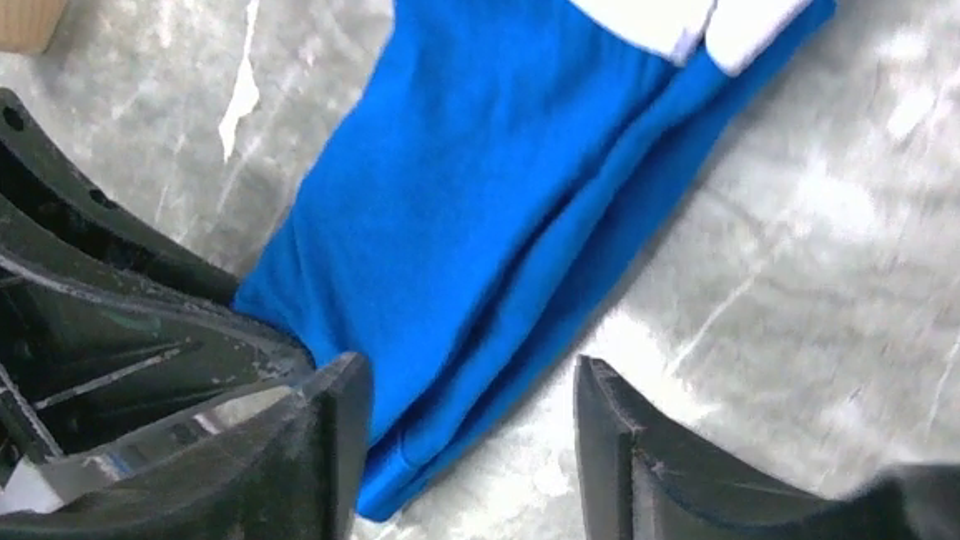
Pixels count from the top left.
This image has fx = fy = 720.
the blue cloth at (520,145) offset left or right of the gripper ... right: 10 mm
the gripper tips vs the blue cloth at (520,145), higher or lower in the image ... lower
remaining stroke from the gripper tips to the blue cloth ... 60 mm
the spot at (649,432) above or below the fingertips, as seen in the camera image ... below
